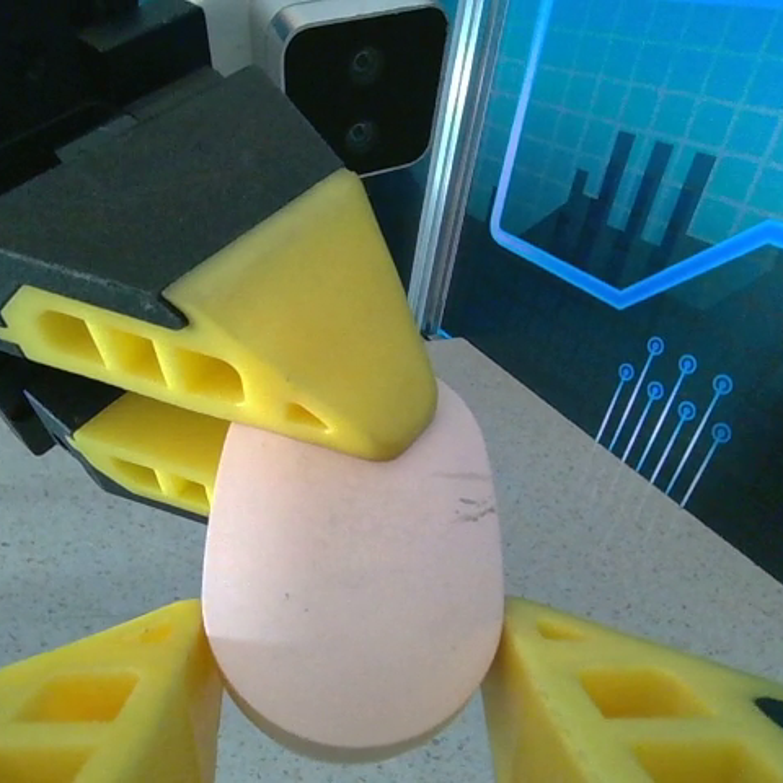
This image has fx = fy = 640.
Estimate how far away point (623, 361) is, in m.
0.64
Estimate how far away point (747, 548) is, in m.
0.55
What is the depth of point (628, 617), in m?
0.48
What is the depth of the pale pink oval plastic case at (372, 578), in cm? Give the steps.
Physical size ≈ 4.0 cm
Edges: (204, 611), (502, 553)
Size in the image = √((502 - 204)² + (611 - 553)²) = 304 px
Depth = focal length × physical size / size in the image = 640 × 4.0 / 304 = 8.4 cm
